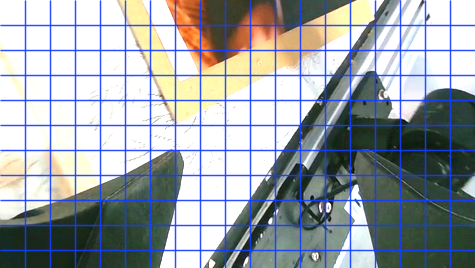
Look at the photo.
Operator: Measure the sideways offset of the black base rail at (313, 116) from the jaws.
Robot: Right: 45 mm.
